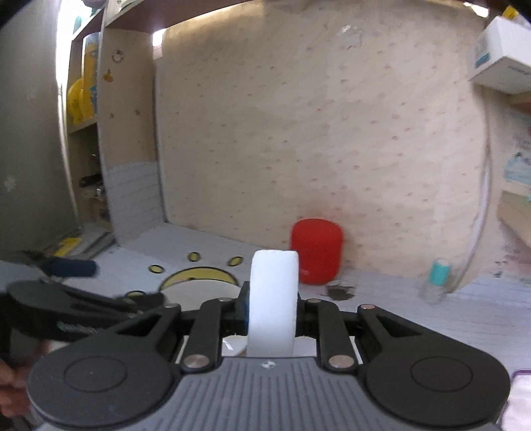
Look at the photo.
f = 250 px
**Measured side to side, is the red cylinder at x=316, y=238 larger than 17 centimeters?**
No

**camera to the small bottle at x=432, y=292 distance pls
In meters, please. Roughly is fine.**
0.33 meters

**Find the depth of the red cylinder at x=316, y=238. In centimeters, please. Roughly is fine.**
38 centimeters

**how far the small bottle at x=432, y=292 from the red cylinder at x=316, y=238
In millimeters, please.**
218 millimeters

